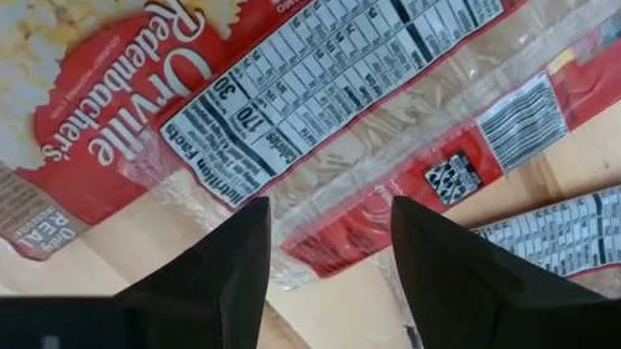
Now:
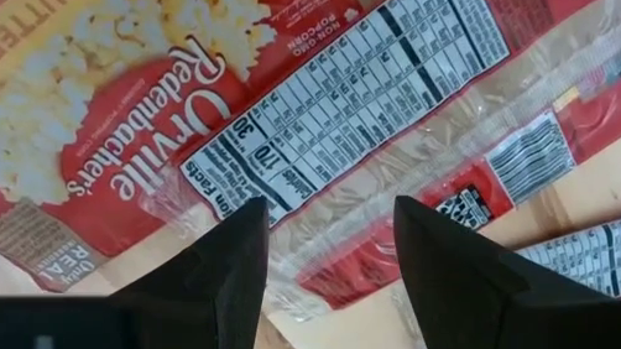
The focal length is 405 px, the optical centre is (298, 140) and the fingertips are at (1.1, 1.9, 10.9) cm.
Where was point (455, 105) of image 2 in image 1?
[446, 66]
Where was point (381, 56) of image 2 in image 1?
[369, 11]
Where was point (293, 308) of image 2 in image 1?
[280, 276]
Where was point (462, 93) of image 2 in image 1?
[453, 53]
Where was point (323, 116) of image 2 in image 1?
[308, 76]
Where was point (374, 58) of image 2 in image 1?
[361, 14]
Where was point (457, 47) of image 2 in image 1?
[448, 3]
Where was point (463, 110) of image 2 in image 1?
[454, 71]
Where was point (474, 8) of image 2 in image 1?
out of view
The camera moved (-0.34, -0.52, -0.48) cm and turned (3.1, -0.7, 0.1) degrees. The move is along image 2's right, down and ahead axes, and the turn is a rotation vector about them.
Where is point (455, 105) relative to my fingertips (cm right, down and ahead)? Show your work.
In image 1: (446, 66)
Lens distortion: small
With the camera's turn undone = (446, 66) rotated by (-3.1, 0.7, -0.1) degrees = (450, 88)
Parallax in y = 88 - 105 = -17 px
Pixels from centre = 88 - 140 = -52 px
Depth = (focal length * move down - pixels from centre * move ahead) / parallax = (405 * (-0.52) - (-52) * (-0.48)) / (-17) = (-210.6 - 24.96) / (-17) = -235.56 / (-17) = 13.9 cm
Right of the camera = (x - centre x) * depth / focal length = (455 - 298) * 13.9 / 405 = 5.4 cm
Down from the camera = (y - centre y) * depth / focal length = (105 - 140) * 13.9 / 405 = -1.2 cm
Offset = (right, down, depth) - fingertips = (5.4, -1.2, 13.9) - (1.1, 1.9, 10.9) = (4.3, -3.1, 3.0) cm
If I closed now, would that point be between the fingertips? no
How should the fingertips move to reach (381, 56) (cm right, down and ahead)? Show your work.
In image 1: (369, 11)
Lens distortion: small
With the camera's turn undone = (369, 11) rotated by (-3.1, 0.7, -0.1) degrees = (373, 34)
Parallax in y = 34 - 56 = -22 px
Pixels from centre = 34 - 140 = -106 px
Depth = (focal length * move down - pixels from centre * move ahead) / parallax = (405 * (-0.52) - (-106) * (-0.48)) / (-22) = (-210.6 - 50.88) / (-22) = -261.48 / (-22) = 11.9 cm
Right of the camera = (x - centre x) * depth / focal length = (381 - 298) * 11.9 / 405 = 2.4 cm
Down from the camera = (y - centre y) * depth / focal length = (56 - 140) * 11.9 / 405 = -2.5 cm
Offset = (right, down, depth) - fingertips = (2.4, -2.5, 11.9) - (1.1, 1.9, 10.9) = (1.3, -4.4, 1.0) cm
If I closed now, would that point be between the fingertips? no
